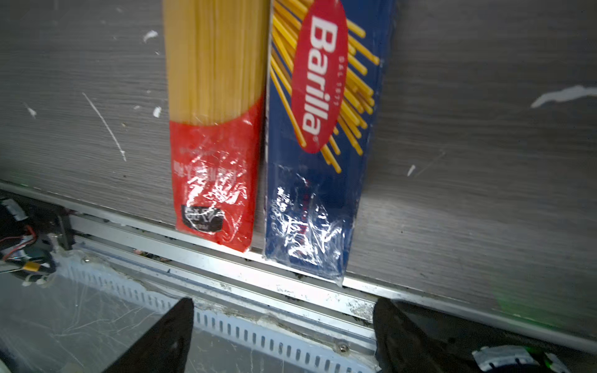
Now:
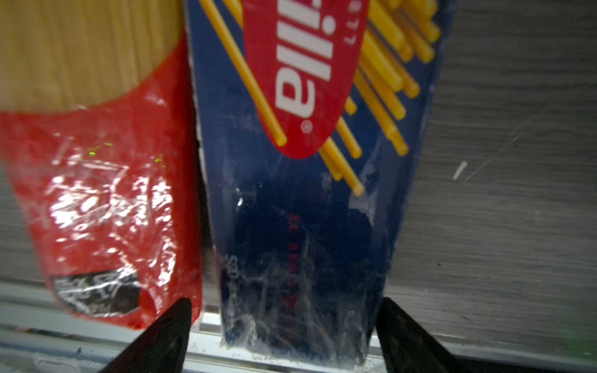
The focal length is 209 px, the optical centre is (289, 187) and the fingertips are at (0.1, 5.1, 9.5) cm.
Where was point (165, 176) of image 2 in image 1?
[246, 159]
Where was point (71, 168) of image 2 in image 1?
[205, 151]
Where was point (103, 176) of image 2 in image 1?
[217, 157]
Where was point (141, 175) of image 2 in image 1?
[234, 157]
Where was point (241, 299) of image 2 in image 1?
[277, 226]
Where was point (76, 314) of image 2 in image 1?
[190, 229]
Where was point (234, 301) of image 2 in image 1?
[273, 226]
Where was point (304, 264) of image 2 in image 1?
[313, 209]
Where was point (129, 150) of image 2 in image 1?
[231, 145]
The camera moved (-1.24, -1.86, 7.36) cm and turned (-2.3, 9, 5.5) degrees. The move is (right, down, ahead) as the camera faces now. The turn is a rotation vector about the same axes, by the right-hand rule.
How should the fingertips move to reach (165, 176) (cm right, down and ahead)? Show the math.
In image 1: (246, 159)
Lens distortion: small
With the camera's turn undone = (246, 159) rotated by (2.3, -9, -5.5) degrees = (207, 155)
Shift in x = 207 - 165 = 42 px
Pixels from centre = 207 - 289 = -82 px
Depth = (focal length * move right - pixels from centre * move ahead) / shift = (209 * (-1.24) - (-82) * 7.36) / 42 = (-259.16 - (-603.52)) / 42 = 344.36 / 42 = 8.2 cm
Right of the camera = (x - centre x) * depth / focal length = (165 - 289) * 8.2 / 209 = -4.9 cm
Down from the camera = (y - centre y) * depth / focal length = (176 - 187) * 8.2 / 209 = -0.4 cm
From the fingertips = (right, down, depth) - fingertips = (-4.9, -0.4, 8.2) - (0.1, 5.1, 9.5) = (-5.0, -5.5, -1.3) cm
Would the fingertips close on that exact spot? no
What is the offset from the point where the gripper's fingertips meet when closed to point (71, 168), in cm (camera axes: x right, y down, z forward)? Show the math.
In image 1: (205, 151)
Lens distortion: small
With the camera's turn undone = (205, 151) rotated by (2.3, -9, -5.5) degrees = (159, 150)
Shift in x = 159 - 71 = 88 px
Pixels from centre = 159 - 289 = -130 px
Depth = (focal length * move right - pixels from centre * move ahead) / shift = (209 * (-1.24) - (-130) * 7.36) / 88 = (-259.16 - (-956.8)) / 88 = 697.64 / 88 = 7.9 cm
Right of the camera = (x - centre x) * depth / focal length = (71 - 289) * 7.9 / 209 = -8.2 cm
Down from the camera = (y - centre y) * depth / focal length = (168 - 187) * 7.9 / 209 = -0.7 cm
From the fingertips = (right, down, depth) - fingertips = (-8.2, -0.7, 7.9) - (0.1, 5.1, 9.5) = (-8.3, -5.8, -1.6) cm
Would the fingertips close on that exact spot? no
